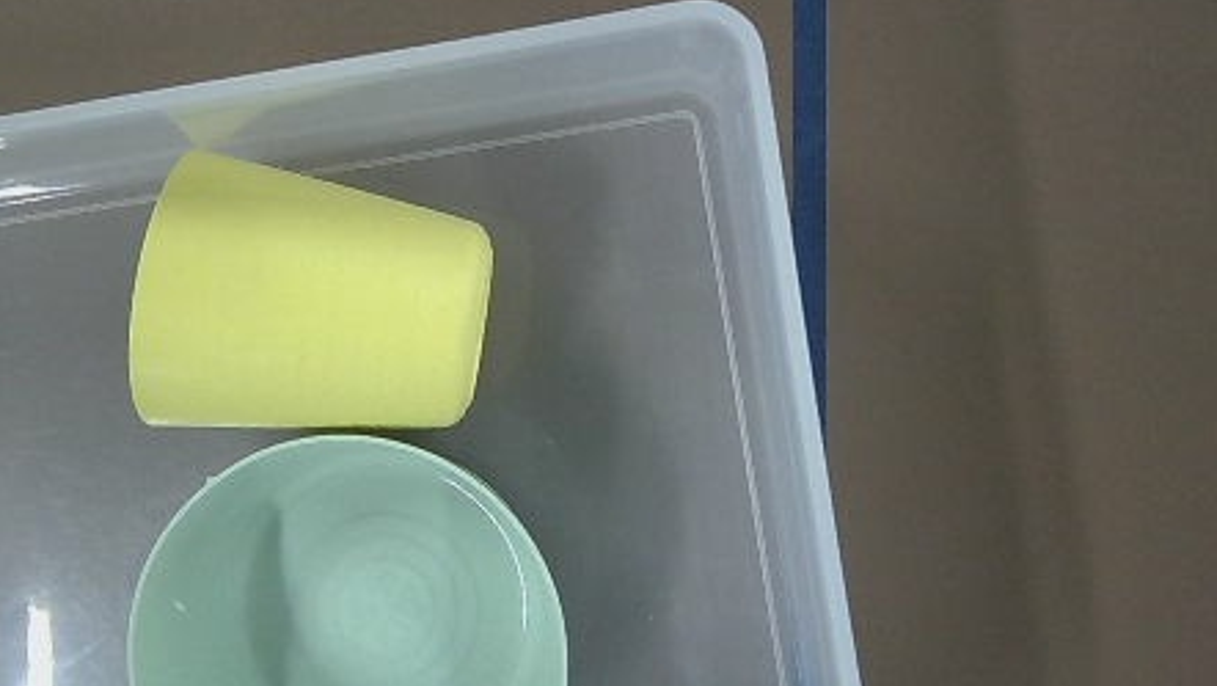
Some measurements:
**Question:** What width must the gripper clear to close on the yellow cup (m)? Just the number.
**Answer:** 0.091

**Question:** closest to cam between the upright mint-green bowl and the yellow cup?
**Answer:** yellow cup

